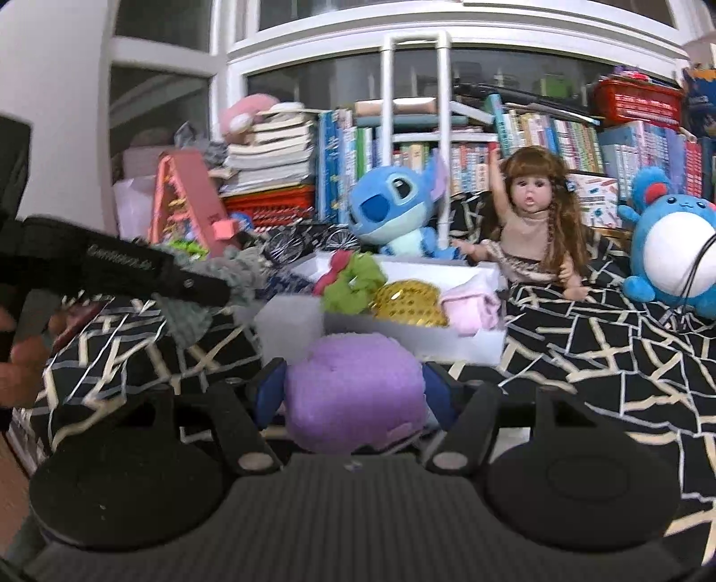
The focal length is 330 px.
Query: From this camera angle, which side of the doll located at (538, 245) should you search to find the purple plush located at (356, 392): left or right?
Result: left
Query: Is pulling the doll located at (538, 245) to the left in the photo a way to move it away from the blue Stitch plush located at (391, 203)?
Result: no
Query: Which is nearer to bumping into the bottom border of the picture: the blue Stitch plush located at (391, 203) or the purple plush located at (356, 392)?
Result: the purple plush
